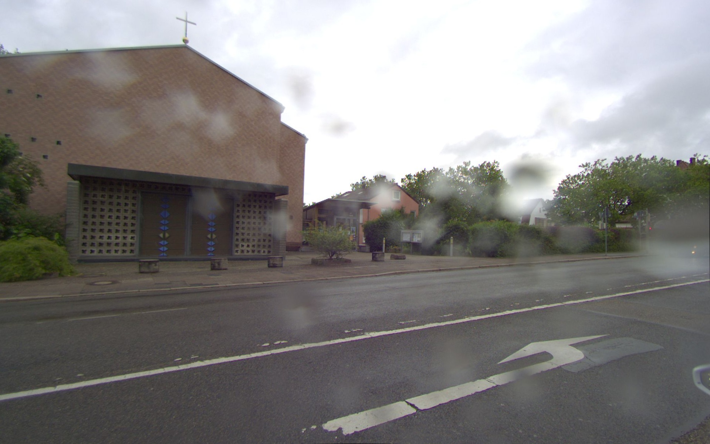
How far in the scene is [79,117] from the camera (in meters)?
19.0

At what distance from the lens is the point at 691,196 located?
4854cm

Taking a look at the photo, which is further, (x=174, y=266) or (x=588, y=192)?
(x=588, y=192)

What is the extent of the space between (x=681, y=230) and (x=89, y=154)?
61.3 meters

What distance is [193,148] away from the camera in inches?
866

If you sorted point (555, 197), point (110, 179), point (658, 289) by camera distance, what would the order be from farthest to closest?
point (555, 197) → point (110, 179) → point (658, 289)

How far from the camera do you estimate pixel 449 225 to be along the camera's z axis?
2404 centimetres

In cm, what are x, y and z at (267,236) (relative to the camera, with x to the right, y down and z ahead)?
(-514, 64, 2076)

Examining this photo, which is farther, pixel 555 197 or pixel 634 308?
pixel 555 197

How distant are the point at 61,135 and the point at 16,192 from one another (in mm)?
4160

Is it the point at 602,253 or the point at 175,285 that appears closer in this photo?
the point at 175,285

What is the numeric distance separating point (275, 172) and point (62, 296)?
17.4m

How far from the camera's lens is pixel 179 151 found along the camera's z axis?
21.6 metres

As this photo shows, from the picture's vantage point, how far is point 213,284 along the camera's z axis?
10292 millimetres

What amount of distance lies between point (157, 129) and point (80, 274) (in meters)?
12.5

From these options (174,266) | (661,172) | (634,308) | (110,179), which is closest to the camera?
(634,308)

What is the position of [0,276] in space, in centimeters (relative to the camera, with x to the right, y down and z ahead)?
(-979, 138, 999)

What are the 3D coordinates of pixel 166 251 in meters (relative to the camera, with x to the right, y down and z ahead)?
(-9.51, 1.27, 18.10)

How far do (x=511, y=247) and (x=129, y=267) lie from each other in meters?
19.5

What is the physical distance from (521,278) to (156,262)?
14.0 meters

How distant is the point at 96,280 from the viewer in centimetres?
1024

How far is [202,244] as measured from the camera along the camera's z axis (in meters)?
19.0

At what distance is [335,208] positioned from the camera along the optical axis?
30755mm
